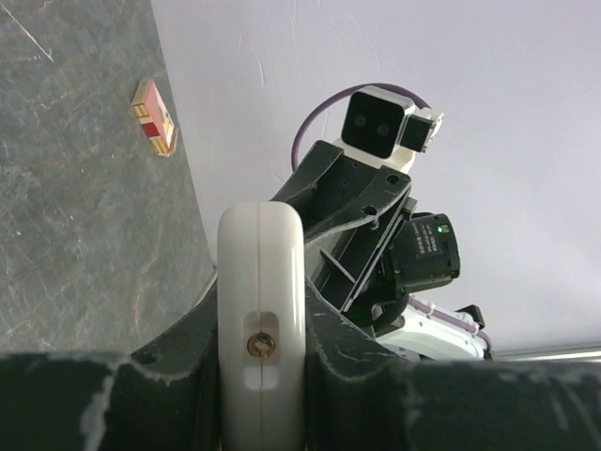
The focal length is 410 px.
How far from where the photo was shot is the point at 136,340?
0.46 meters

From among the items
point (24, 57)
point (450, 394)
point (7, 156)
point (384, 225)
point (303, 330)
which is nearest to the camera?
point (450, 394)

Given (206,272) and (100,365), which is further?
(206,272)

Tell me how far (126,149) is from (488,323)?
2.561ft

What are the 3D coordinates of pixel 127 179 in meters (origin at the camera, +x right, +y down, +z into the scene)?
(-0.221, -0.058, 0.502)

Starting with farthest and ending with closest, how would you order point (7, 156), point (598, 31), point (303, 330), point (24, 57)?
point (598, 31) > point (24, 57) > point (7, 156) > point (303, 330)

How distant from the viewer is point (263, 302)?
73 millimetres

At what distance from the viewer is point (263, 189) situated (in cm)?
80.5

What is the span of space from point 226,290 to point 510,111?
0.81 m

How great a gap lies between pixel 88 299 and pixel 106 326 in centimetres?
4.0

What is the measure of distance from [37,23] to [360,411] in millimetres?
461

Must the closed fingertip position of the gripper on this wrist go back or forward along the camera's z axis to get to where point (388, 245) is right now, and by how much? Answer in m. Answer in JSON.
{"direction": "forward", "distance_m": 0.161}

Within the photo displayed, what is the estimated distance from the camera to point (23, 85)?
338 millimetres

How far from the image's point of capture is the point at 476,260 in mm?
837

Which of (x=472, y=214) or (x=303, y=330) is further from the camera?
(x=472, y=214)

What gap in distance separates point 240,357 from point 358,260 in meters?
0.19

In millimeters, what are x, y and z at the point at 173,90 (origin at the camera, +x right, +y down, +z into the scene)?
(-241, -255, 751)

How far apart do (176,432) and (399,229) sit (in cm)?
26.7

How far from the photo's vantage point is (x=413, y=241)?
13.18 inches

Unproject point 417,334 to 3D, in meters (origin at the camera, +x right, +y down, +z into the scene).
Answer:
(0.125, 0.118, 0.447)

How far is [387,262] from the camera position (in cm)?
34.0

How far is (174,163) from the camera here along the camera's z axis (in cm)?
67.6

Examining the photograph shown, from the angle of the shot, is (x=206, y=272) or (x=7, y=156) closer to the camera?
(x=7, y=156)

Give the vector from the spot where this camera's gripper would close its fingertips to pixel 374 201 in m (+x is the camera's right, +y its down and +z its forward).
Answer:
(0.058, -0.034, 0.103)

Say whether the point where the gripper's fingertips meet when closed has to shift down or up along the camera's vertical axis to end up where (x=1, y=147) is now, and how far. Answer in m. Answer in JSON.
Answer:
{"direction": "up", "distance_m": 0.081}

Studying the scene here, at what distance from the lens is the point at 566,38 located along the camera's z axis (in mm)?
710

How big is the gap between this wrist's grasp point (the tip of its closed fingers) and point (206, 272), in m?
0.63
